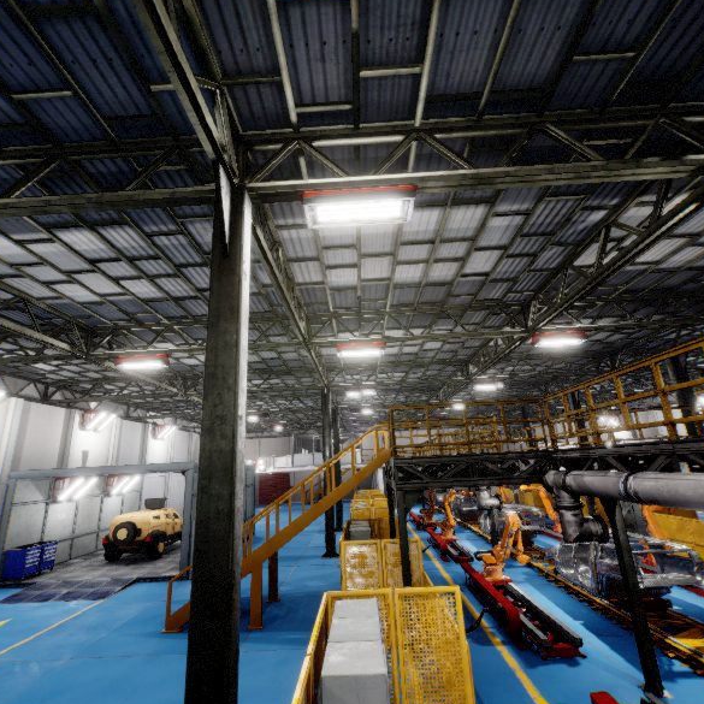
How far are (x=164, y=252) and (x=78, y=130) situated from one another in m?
3.50

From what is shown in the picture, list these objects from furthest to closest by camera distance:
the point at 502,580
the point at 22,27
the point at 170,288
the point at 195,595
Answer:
the point at 502,580, the point at 170,288, the point at 22,27, the point at 195,595

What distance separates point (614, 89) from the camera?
5.63 m

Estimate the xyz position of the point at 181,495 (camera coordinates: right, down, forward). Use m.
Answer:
(-15.81, 13.20, 35.50)

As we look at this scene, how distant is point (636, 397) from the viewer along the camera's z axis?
6832 mm

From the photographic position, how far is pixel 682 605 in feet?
34.4

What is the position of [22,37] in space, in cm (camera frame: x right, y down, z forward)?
(-398, -380, 461)

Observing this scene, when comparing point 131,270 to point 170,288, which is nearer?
point 131,270

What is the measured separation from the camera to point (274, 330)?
14818mm

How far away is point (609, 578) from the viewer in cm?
991

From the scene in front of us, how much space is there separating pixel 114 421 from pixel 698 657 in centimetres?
2957

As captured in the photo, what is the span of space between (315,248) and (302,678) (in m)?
8.10

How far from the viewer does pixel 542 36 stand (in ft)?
16.2

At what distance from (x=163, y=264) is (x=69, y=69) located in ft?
16.7

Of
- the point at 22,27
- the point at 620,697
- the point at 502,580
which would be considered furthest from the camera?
the point at 502,580

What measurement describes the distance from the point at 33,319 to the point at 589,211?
1485cm

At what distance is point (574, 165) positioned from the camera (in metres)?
5.75

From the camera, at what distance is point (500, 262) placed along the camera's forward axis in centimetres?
1045

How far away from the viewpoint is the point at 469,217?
8.53m

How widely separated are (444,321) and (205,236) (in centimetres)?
938

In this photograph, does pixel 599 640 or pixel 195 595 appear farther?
pixel 599 640

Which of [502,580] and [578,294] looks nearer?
[578,294]

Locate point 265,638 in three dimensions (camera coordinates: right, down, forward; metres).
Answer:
(-2.18, 7.18, 9.66)
